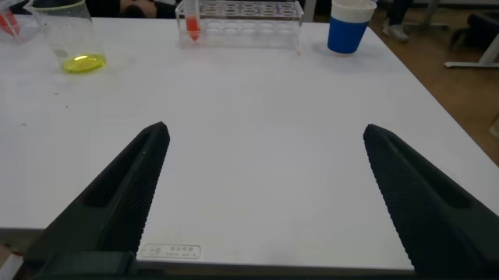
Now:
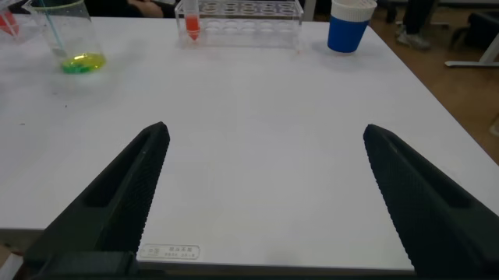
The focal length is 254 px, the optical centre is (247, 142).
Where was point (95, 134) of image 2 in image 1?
[96, 135]
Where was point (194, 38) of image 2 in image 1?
[195, 39]
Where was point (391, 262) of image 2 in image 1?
[391, 262]
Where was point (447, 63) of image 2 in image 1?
[446, 64]
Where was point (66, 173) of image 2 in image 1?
[67, 173]
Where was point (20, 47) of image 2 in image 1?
[21, 48]
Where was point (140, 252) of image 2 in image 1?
[141, 252]
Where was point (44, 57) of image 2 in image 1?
[44, 58]
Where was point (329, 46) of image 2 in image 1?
[329, 47]
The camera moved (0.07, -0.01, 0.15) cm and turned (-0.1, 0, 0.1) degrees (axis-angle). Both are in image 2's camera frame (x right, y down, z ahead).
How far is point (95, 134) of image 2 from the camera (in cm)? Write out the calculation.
Match in image 1: (96, 135)
Lens distortion: small
With the camera's turn undone = (96, 135) rotated by (0.1, 0, -0.1) degrees = (96, 135)
Disparity in x = 96 - 95 = 1 px, too small to triangulate
Estimated depth: about 32.1 cm
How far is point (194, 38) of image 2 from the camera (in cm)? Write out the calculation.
Match in image 1: (195, 39)
Lens distortion: small
With the camera's turn undone = (195, 39) rotated by (0.1, 0, -0.1) degrees = (195, 39)
Disparity in x = 195 - 194 = 1 px, too small to triangulate
Estimated depth: about 51.6 cm
